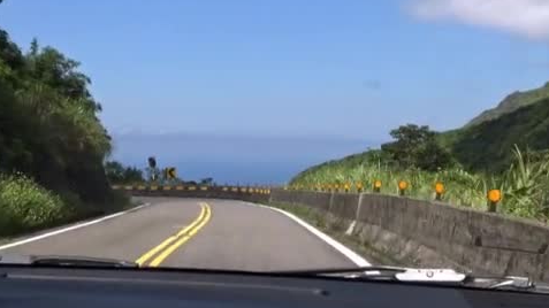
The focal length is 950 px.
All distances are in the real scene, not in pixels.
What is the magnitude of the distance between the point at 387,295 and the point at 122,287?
3.08 ft

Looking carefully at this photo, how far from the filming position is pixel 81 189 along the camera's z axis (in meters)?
35.6

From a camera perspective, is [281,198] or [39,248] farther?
[281,198]

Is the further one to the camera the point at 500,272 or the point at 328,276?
the point at 500,272

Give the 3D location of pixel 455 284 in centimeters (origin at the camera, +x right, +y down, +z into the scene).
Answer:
(72, 52, 380)

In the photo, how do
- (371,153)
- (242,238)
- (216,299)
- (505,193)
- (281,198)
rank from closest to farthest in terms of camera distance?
(216,299) < (505,193) < (242,238) < (281,198) < (371,153)

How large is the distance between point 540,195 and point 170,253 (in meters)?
5.83

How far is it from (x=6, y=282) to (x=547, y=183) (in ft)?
36.3

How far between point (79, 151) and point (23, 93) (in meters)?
3.68

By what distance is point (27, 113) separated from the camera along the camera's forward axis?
30614 millimetres

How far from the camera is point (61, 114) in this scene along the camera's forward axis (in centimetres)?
3574

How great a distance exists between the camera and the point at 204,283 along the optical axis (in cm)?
350

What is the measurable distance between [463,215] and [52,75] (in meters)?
42.2

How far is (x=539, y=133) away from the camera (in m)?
52.9

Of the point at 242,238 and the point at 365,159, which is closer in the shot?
the point at 242,238

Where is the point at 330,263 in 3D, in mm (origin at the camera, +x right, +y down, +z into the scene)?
(835, 1628, 14071)

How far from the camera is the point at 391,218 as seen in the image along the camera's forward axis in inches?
625

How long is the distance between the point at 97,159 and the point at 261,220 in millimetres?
13291

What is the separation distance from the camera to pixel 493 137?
208 ft

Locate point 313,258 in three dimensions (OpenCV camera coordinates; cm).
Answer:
(62, 165, 1501)

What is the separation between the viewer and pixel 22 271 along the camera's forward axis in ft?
12.4

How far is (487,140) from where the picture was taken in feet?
209

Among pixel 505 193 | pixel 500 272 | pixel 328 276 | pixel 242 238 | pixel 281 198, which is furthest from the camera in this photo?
pixel 281 198
